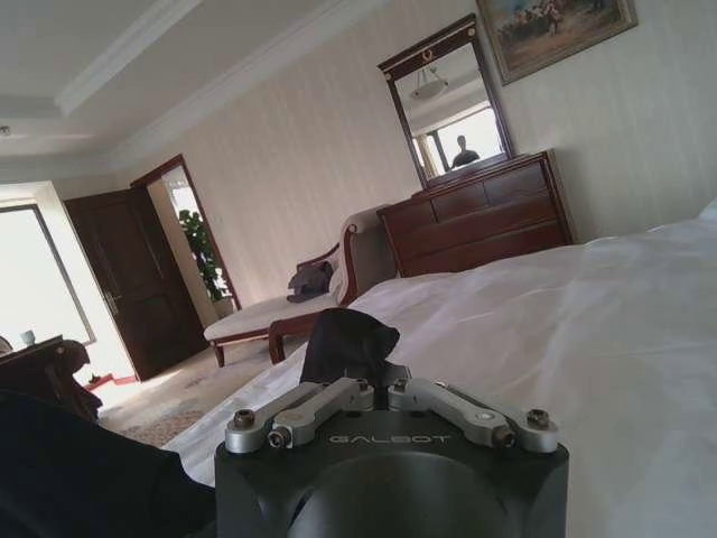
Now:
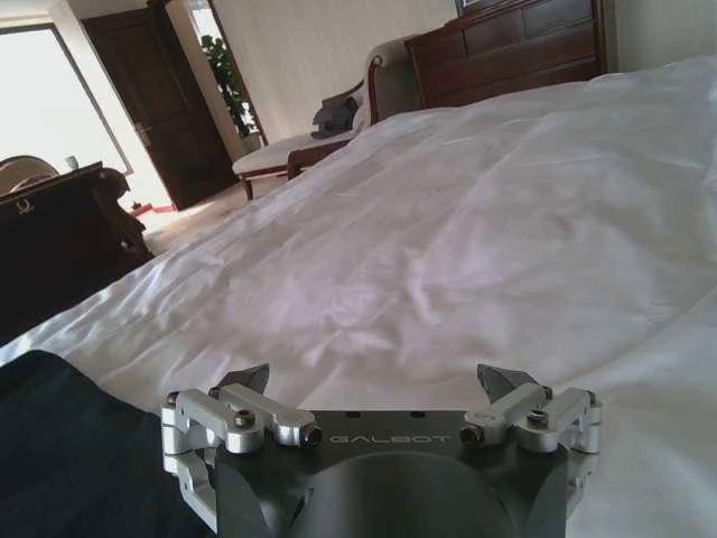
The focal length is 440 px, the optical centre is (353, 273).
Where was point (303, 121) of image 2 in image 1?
[277, 285]
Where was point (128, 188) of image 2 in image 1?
[87, 361]
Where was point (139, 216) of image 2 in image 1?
[96, 390]
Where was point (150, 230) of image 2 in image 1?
[107, 406]
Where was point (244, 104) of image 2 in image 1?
[218, 270]
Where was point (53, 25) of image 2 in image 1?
[35, 206]
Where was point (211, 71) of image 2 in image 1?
[186, 240]
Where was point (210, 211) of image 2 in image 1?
[176, 381]
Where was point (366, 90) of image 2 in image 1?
[342, 255]
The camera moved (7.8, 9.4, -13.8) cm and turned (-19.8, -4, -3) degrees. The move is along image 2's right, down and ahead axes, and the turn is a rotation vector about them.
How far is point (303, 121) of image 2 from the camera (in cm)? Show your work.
In image 1: (277, 285)
Lens distortion: small
Corrected for the turn = (277, 285) rotated by (19.8, 4, 3) degrees = (309, 125)
Disparity in x = 309 - 303 = 6 px, too small to triangulate
Depth ≈ 425.7 cm
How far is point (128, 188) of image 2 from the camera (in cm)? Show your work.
In image 1: (87, 361)
Lens distortion: small
Corrected for the turn = (87, 361) rotated by (19.8, 4, 3) degrees = (128, 194)
Disparity in y = 194 - 188 = 6 px, too small to triangulate
Depth ≈ 385.8 cm
